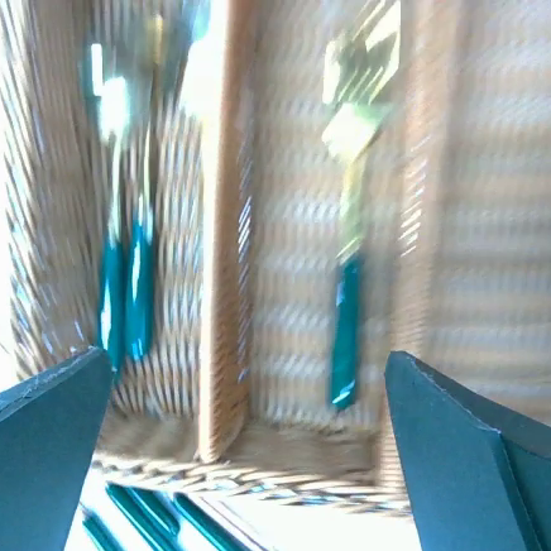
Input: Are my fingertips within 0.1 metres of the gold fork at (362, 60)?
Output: no
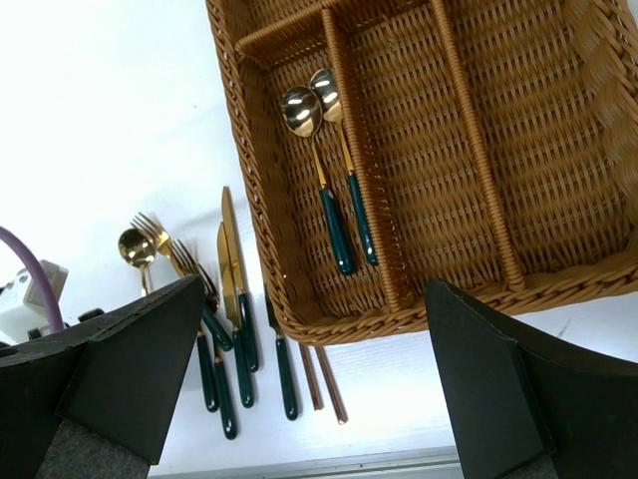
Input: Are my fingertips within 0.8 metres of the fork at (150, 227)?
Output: yes
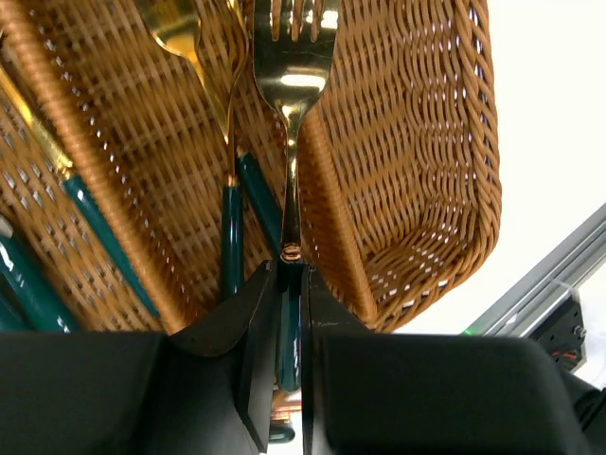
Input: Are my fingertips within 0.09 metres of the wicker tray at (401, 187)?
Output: no
